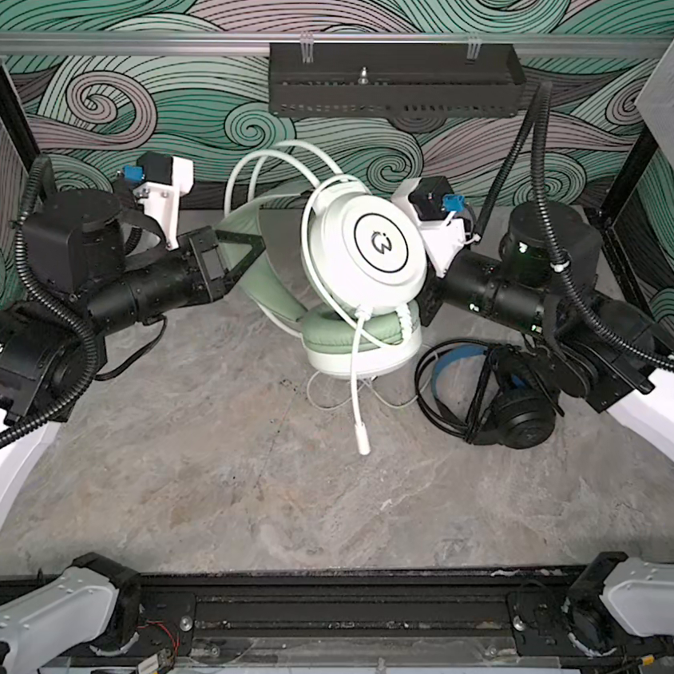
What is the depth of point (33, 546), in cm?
81.4
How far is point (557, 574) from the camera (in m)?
0.82
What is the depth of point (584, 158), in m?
1.20
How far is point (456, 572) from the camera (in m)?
0.81
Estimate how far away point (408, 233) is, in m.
0.47
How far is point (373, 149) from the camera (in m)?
1.19
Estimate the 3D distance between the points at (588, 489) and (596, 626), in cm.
25.3
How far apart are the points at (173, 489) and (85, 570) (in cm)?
22.5
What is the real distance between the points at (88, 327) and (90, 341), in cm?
1.5
